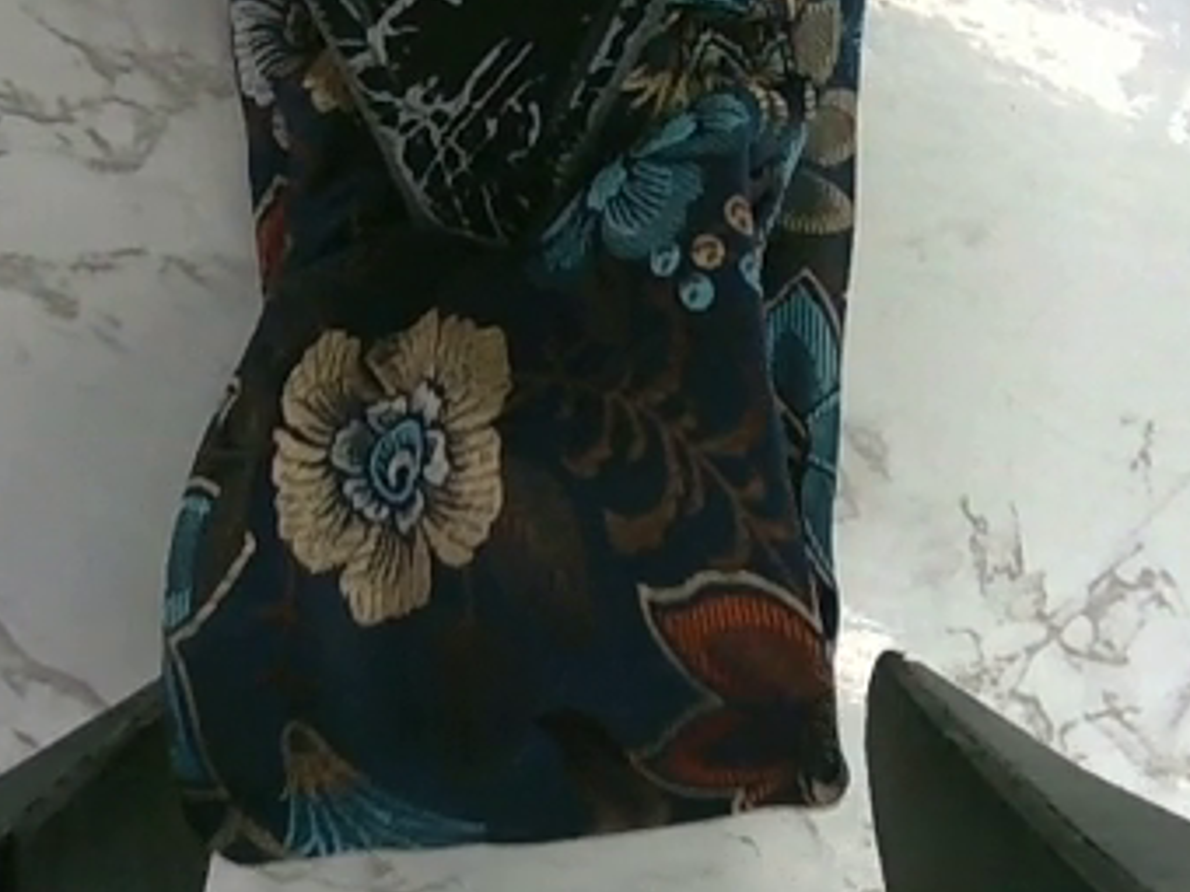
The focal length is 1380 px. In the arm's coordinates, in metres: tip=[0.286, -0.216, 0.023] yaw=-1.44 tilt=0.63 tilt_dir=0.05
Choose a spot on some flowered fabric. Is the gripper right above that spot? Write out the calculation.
Flowered fabric: at (509, 582)
Going straight down, the gripper lands at: (535, 659)
Error right in the picture ≈ -0.004 m
Error up in the picture ≈ 0.024 m
Picture right, in the arm's axes = (cos(yaw), sin(yaw)) = (cos(-1.44), sin(-1.44)) = (0.130, -0.991)
Picture up, in the arm's axes = (-sin(yaw), cos(yaw)) = (0.991, 0.130)
Move = error right × picture right + error up × picture up = -0.004 × (0.130, -0.991) + 0.024 × (0.991, 0.130) = (0.023, 0.007) m
New position = tip + move = (0.286, -0.216) + (0.023, 0.007) = (0.309, -0.209) m
Distance to move = √(0.023² + 0.007²) = 0.024 m
Lined up (within 0.02 m)? 0.024 ≥ 0.02, so no
